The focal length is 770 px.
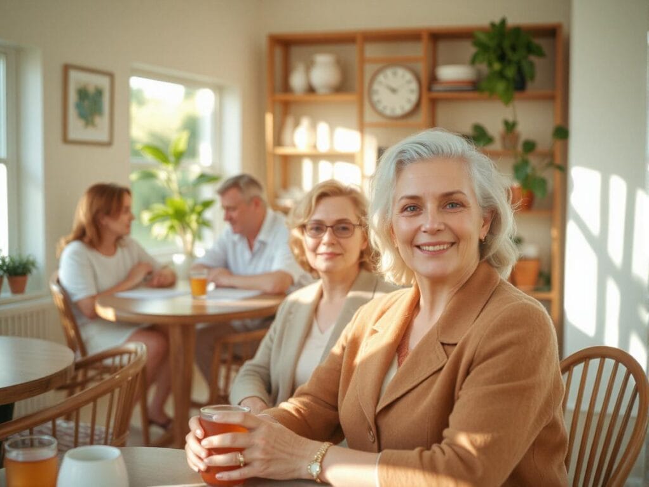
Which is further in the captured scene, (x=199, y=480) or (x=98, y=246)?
(x=98, y=246)

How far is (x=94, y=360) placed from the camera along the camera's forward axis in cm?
258

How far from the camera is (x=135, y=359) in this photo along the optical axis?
7.27 feet

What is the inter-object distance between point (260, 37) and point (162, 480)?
209 inches

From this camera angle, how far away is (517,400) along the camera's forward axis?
1.28 metres

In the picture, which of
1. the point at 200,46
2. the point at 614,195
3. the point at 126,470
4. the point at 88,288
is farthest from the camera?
the point at 200,46

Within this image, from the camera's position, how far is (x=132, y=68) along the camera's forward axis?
194 inches

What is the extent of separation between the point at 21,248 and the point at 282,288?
1.43 meters

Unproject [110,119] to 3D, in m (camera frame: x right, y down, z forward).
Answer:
(-1.26, -0.73, 4.54)

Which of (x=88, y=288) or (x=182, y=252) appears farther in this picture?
(x=182, y=252)

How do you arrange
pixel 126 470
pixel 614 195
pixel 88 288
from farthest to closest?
pixel 614 195 > pixel 88 288 > pixel 126 470

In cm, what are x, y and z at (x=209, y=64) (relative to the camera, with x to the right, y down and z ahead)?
(-83, -129, 555)

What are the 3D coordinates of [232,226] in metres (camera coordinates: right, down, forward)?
(-0.50, -0.09, 4.22)

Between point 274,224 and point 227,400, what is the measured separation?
3.58 ft

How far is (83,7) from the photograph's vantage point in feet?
14.1

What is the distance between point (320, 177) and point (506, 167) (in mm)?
1461

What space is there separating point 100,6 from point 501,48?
2.61m

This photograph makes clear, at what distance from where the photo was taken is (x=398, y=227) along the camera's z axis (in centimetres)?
157

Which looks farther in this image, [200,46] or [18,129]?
[200,46]

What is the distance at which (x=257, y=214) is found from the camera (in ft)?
13.9

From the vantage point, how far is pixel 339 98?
19.2ft

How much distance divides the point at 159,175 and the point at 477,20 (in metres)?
2.62

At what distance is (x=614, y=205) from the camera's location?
14.5 ft
